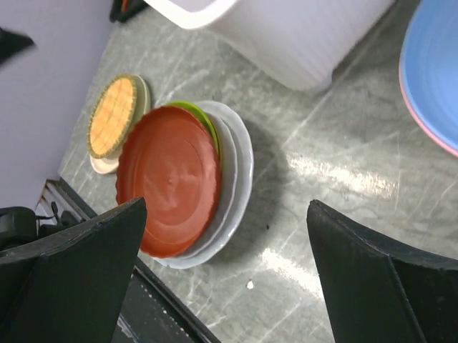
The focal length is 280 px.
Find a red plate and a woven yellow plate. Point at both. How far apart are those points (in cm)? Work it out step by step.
Red plate: pixel (169, 164), depth ≈ 34.2 cm
Woven yellow plate: pixel (113, 111), depth ≈ 57.0 cm
Difference in the image plane ≈ 20.2 cm
Depth difference = 57.0 − 34.2 = 22.8 cm
Straight-line distance = √(difference in the image plane² + depth difference²) = √(20.2² + 22.8²) = 30.5 cm
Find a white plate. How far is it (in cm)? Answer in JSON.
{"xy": [218, 110], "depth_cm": 33.8}
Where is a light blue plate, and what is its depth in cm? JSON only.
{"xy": [428, 63], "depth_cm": 22.8}
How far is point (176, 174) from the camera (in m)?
0.332
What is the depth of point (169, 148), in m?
0.343
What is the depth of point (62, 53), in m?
0.712
